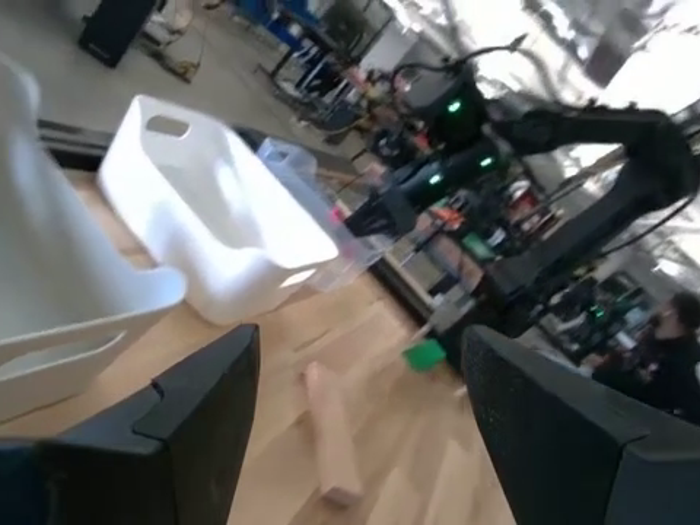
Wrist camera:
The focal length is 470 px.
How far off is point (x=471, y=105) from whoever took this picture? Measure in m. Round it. 0.52
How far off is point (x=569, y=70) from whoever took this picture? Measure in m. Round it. 3.69
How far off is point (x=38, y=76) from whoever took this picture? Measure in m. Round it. 2.31
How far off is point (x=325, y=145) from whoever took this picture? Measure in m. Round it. 5.35
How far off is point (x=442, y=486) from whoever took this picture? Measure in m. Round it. 0.45
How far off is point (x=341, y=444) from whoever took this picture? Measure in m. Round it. 0.36
